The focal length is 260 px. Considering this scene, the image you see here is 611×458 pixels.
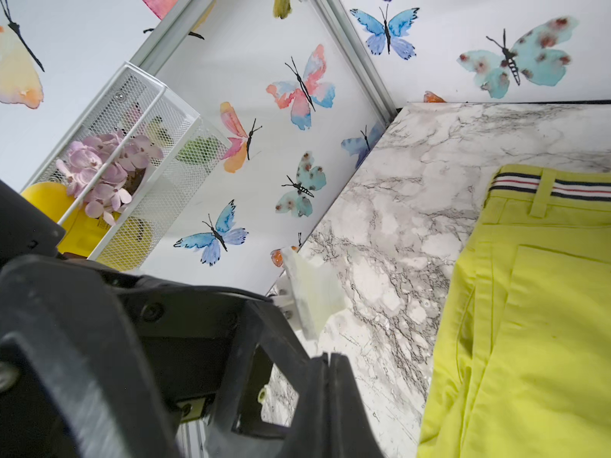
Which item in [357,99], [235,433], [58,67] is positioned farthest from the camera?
[357,99]

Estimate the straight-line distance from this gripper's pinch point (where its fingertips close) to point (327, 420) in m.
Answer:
0.029

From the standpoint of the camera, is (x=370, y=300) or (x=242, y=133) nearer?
(x=370, y=300)

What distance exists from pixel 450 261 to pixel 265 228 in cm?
39.0

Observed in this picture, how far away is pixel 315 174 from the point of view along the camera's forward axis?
0.618 m

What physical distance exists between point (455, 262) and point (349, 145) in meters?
0.391

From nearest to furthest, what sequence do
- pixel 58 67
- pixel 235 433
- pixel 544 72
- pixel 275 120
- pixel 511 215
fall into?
pixel 235 433, pixel 511 215, pixel 544 72, pixel 58 67, pixel 275 120

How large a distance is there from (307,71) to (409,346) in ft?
1.674

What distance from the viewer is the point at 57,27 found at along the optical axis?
0.370m

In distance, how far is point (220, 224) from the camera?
551 millimetres

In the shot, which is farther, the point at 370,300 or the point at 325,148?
the point at 325,148

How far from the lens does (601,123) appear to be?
296mm

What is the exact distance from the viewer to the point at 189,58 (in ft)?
1.454

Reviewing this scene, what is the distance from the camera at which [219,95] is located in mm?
478

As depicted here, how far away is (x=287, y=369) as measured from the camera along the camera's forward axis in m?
0.105

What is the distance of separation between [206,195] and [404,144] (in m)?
0.412

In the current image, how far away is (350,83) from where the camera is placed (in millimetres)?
584

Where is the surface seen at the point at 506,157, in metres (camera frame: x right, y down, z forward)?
(0.298, -0.098, 0.361)

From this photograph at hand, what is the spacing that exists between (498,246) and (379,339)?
18.7 cm

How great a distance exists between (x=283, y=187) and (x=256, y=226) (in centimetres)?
10.3

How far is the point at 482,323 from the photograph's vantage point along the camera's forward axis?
25.2 centimetres

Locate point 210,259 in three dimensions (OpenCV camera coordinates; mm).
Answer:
(-202, 61, 563)

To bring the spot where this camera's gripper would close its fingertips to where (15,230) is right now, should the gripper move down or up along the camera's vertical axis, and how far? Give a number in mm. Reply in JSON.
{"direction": "up", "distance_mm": 49}

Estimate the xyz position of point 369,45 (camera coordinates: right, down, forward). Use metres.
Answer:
(0.136, -0.358, 0.527)

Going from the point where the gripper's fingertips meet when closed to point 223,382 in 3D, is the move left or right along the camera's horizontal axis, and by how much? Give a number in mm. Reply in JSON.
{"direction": "left", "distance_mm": 45}

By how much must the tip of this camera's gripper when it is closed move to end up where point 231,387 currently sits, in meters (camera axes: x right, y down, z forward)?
(-0.040, 0.019, 0.027)

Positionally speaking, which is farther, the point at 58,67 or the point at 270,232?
the point at 270,232
